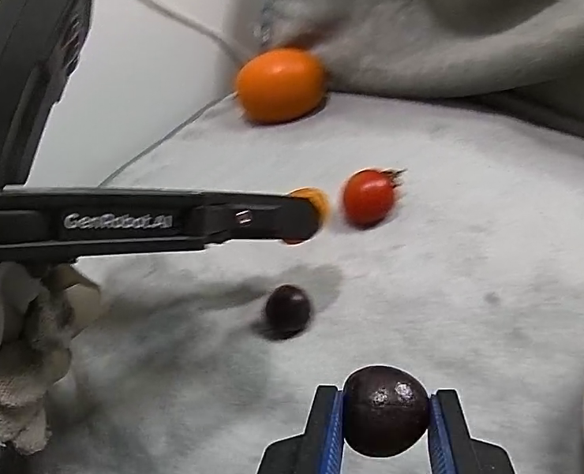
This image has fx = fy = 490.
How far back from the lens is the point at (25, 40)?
It's about 132 millimetres away.
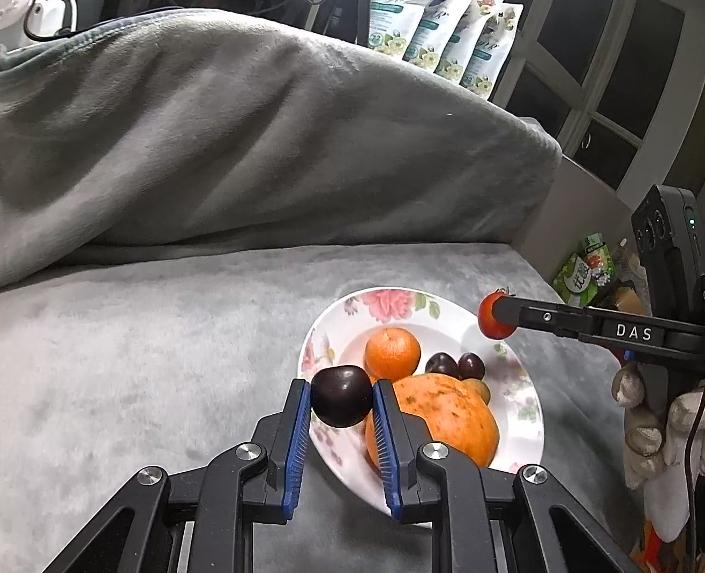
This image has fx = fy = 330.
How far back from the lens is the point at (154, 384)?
It's about 167 millimetres away.
